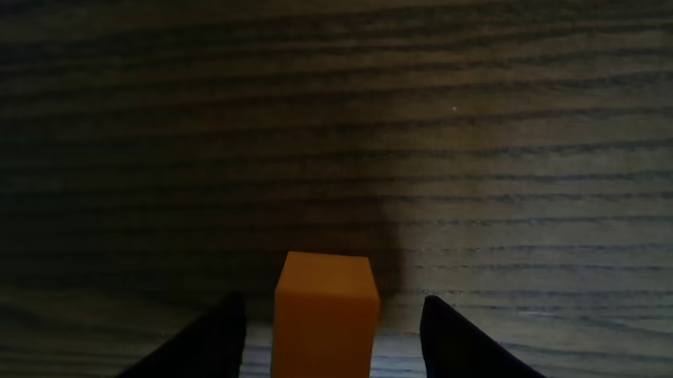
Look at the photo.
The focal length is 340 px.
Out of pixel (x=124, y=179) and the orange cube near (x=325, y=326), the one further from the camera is pixel (x=124, y=179).
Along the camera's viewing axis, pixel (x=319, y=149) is 10.2 centimeters out.
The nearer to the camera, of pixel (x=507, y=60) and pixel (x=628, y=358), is pixel (x=507, y=60).
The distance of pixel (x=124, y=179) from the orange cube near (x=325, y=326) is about 7.5 centimeters.
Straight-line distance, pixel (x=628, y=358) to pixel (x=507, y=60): 11.2 centimeters.
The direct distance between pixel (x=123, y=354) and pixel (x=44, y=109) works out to 8.3 centimeters.
